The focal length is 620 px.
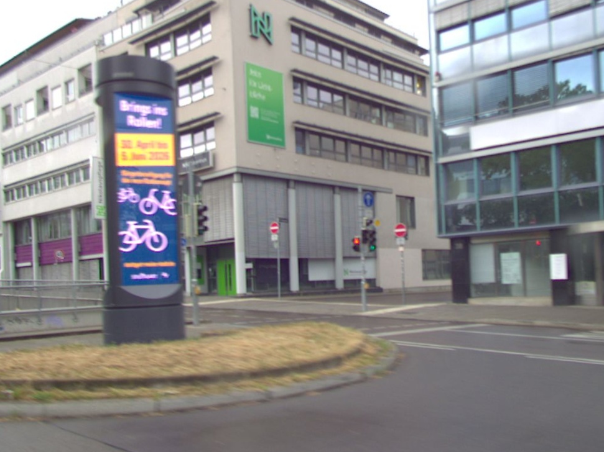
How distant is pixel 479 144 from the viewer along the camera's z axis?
24555mm

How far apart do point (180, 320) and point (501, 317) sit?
12.7 metres

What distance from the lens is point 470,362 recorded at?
10520 millimetres

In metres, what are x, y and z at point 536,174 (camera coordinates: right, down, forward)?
(11.02, -2.35, 29.13)

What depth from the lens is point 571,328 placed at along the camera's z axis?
17004mm

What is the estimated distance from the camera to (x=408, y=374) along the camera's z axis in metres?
9.44

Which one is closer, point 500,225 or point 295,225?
point 500,225

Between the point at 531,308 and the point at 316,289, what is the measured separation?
58.3ft

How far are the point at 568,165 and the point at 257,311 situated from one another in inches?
529

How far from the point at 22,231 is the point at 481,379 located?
51508mm

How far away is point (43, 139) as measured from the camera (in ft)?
159

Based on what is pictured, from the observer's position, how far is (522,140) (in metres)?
23.4

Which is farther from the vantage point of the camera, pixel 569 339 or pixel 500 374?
pixel 569 339

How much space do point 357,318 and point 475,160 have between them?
7940 mm

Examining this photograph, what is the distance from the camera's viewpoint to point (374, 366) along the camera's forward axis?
9.50 metres

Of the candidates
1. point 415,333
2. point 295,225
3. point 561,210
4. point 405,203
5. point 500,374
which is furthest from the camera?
point 405,203

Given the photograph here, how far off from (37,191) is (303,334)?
1679 inches

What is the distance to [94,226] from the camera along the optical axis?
45.8 metres

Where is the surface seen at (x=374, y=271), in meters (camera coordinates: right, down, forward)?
(5.00, 3.06, 42.71)

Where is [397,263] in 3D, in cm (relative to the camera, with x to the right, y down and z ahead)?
(683, 264, 4408)

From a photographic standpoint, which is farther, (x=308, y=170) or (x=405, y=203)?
(x=405, y=203)

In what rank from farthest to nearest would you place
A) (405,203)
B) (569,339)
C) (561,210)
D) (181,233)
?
(405,203) → (561,210) → (569,339) → (181,233)

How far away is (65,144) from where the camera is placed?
46350 millimetres
